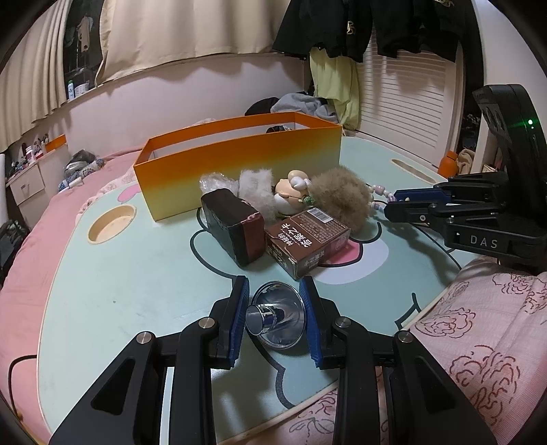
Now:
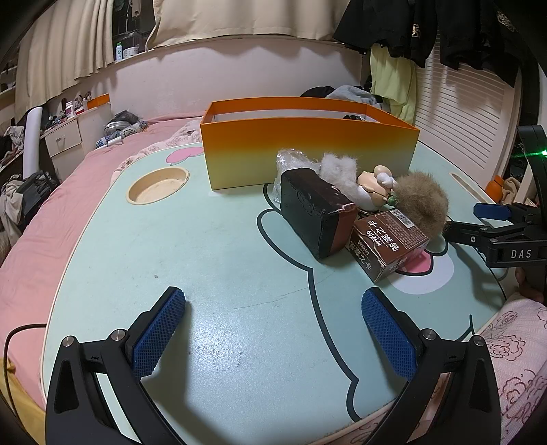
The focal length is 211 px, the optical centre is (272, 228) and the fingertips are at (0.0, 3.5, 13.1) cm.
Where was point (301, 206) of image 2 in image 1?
[217, 224]
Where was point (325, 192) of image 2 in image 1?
[234, 207]
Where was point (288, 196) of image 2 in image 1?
[208, 217]
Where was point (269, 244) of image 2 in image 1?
[200, 261]
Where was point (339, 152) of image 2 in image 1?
[258, 166]
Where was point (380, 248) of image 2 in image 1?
[291, 247]
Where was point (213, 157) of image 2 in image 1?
[149, 193]
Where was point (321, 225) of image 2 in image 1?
[230, 237]
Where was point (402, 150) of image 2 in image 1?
[327, 149]
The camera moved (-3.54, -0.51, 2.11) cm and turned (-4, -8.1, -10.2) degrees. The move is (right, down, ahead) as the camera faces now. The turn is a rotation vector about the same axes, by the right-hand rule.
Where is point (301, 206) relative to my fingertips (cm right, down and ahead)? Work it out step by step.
In image 1: (217, 224)
Lens distortion: small
Without the rotation = (217, 224) rotated by (4, 8.1, 10.2) degrees = (250, 203)
Parallax in x = 250 − 301 = -51 px
Pixels from centre = 250 − 272 = -22 px
Depth = (focal length × move right − pixels from centre × move ahead) / parallax = (211 × (-3.54) − (-22) × 2.11) / (-51) = (-746.94 − (-46.42)) / (-51) = -700.52 / (-51) = 13.7 cm
Right of the camera = (x − centre x) × depth / focal length = (301 − 272) × 13.7 / 211 = 1.9 cm
Down from the camera = (y − centre y) × depth / focal length = (206 − 228) × 13.7 / 211 = -1.4 cm
Offset = (right, down, depth) − fingertips = (1.9, -1.4, 13.7) − (0.0, 3.5, 13.1) = (1.9, -4.9, 0.6) cm
Between the fingers? no
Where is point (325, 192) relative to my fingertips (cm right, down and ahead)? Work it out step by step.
In image 1: (234, 207)
Lens distortion: small
Without the rotation = (234, 207) rotated by (4, 8.1, 10.2) degrees = (269, 189)
Parallax in x = 269 − 325 = -56 px
Pixels from centre = 269 − 272 = -3 px
Depth = (focal length × move right − pixels from centre × move ahead) / parallax = (211 × (-3.54) − (-3) × 2.11) / (-56) = (-746.94 − (-6.33)) / (-56) = -740.61 / (-56) = 13.2 cm
Right of the camera ≈ 3.4 cm
Down from the camera ≈ -2.4 cm
Offset = (right, down, depth) − fingertips = (3.4, -2.4, 13.2) − (0.0, 3.5, 13.1) = (3.4, -5.9, 0.1) cm
Between the fingers? no
